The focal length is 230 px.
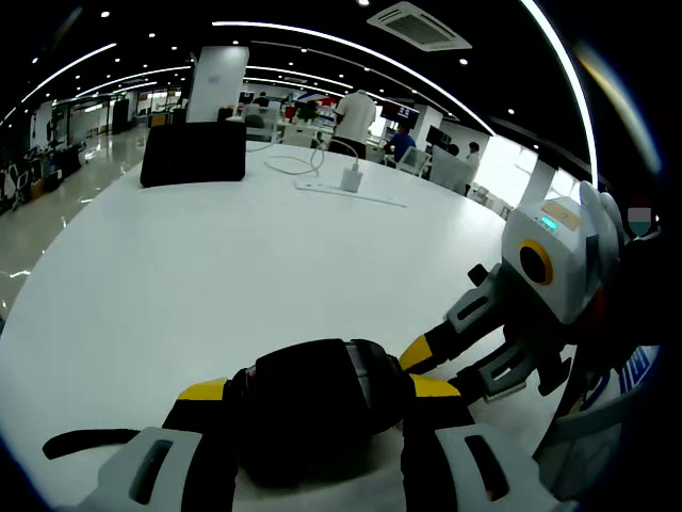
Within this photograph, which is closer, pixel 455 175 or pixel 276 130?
pixel 455 175

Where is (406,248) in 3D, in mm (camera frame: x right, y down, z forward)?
(133, -38, 364)

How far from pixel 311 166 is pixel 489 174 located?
6203 millimetres

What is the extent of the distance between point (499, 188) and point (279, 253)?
248.69 inches

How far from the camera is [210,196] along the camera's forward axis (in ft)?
1.111

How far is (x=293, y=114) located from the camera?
116.80 inches

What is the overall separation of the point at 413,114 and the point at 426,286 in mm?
4041

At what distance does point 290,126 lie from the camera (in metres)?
2.618

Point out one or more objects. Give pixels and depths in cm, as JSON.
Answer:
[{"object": "black case", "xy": [320, 427], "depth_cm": 6.3}]

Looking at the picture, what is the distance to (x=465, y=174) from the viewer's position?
1355 millimetres

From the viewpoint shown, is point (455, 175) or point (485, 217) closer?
point (485, 217)

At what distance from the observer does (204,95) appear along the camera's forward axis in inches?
137.01

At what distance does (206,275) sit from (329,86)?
719.7 centimetres

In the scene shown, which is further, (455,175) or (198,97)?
(198,97)

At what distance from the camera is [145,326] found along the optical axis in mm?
140

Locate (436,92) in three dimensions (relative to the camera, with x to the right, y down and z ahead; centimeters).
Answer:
(266.2, -436.2, 377.1)

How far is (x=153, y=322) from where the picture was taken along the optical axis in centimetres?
14.6

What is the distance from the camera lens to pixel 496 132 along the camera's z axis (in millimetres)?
3913
